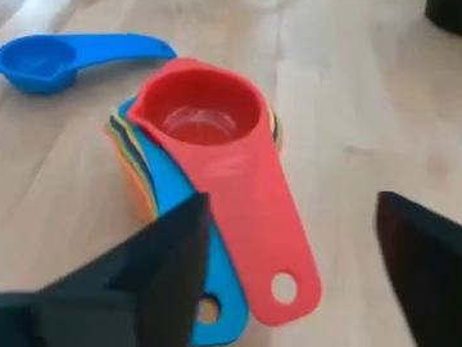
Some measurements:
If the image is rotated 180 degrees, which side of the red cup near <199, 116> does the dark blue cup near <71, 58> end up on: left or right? Right.
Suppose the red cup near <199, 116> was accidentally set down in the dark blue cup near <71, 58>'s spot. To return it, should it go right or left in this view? Right.
